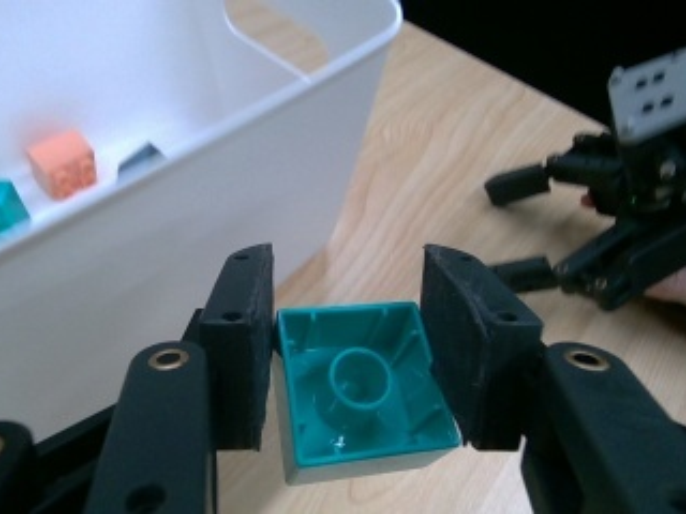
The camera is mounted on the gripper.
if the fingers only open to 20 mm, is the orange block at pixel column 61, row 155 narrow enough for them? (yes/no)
no

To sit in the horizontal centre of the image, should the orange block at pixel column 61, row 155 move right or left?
right

